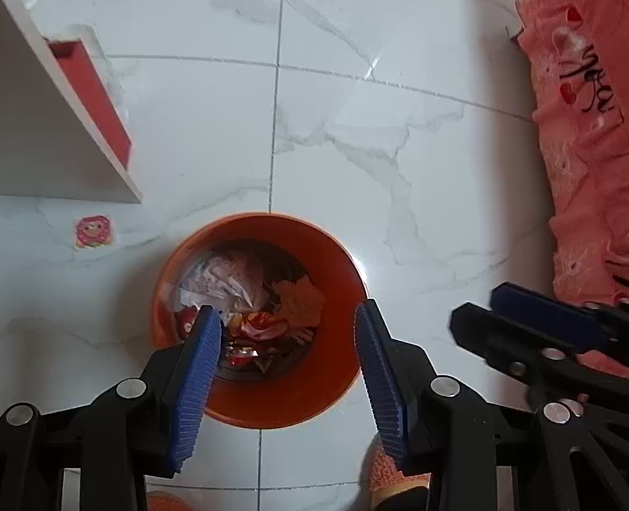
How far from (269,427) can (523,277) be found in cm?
67.1

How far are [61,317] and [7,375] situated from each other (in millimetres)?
168

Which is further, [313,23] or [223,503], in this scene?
[313,23]

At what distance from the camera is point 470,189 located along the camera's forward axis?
75.6 cm

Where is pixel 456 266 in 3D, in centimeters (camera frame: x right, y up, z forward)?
(28.1, -2.5, 72.6)

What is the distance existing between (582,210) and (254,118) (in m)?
0.68

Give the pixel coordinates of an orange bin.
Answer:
(261, 396)

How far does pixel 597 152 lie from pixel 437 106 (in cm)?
36.3

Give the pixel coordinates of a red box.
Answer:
(91, 95)

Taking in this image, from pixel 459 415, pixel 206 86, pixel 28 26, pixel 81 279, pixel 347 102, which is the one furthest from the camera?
pixel 347 102

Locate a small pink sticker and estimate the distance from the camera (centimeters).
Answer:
(91,231), 56.9 centimeters

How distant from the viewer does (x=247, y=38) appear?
2.209ft

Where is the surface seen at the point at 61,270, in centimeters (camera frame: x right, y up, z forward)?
(-42.3, -3.4, 54.8)

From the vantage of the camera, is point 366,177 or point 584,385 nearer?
point 584,385

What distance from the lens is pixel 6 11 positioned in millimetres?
130

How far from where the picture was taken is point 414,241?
0.71m

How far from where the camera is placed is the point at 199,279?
22.40 inches

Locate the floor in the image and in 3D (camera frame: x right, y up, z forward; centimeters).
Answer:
(349, 0), at (9.2, 58.2, 74.6)

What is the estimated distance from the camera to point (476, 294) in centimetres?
73.2

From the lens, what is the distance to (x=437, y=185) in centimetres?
73.5

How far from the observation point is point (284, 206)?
0.66 metres
